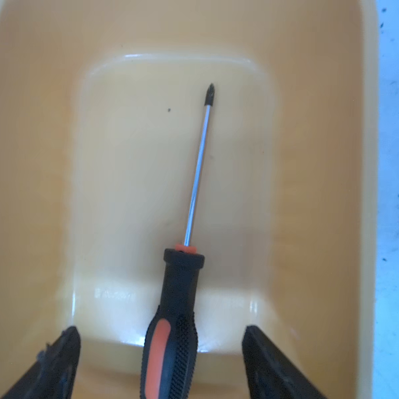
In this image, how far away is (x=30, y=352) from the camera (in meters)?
0.120

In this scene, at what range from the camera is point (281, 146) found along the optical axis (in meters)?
0.152

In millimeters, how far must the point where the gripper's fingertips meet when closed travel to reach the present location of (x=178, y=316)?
40

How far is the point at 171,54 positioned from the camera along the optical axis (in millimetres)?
154

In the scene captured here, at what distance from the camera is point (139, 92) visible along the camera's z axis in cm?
15.2

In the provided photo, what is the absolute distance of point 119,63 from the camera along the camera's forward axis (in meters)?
0.151

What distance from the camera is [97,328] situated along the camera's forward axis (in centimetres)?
14.5

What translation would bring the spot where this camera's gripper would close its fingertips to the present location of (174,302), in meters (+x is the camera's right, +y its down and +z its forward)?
(-0.001, 0.005, 0.040)

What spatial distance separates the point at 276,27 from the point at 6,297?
0.203 metres

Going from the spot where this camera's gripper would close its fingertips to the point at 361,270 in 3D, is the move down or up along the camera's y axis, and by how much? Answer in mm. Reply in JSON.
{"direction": "up", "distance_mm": 27}

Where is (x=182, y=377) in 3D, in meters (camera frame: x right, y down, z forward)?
(-0.010, 0.092, 0.122)

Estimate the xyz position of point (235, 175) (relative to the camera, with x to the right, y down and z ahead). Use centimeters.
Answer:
(2.2, -1.5, 15.6)

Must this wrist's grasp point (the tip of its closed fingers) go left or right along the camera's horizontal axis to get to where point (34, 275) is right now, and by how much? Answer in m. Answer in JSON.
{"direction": "left", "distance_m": 0.087}

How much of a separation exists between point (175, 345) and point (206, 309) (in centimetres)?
3.5

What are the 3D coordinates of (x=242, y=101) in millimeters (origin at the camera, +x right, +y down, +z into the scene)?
(27, -61, 157)

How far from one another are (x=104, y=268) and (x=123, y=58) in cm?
13.7

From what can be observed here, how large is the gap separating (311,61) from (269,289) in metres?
0.123

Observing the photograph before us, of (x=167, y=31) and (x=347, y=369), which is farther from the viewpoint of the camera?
(x=167, y=31)

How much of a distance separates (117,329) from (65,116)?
0.465ft

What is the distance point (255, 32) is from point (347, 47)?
0.186 ft

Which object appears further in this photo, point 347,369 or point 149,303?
point 149,303

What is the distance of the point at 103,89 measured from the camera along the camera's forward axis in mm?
150

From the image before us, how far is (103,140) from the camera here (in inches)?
5.85

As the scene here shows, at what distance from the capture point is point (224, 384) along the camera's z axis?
5.95 inches

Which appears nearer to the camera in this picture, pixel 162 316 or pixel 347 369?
pixel 347 369
